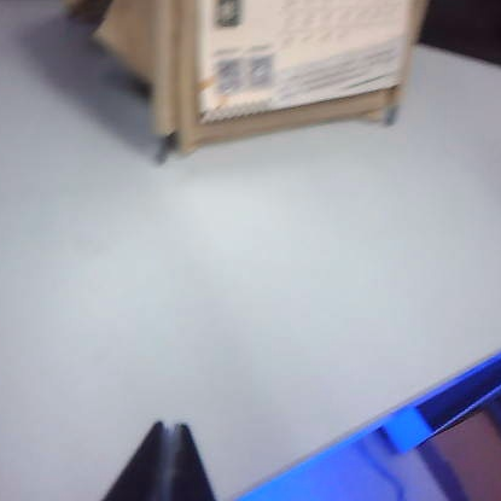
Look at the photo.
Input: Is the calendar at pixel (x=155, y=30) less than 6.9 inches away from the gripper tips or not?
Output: no
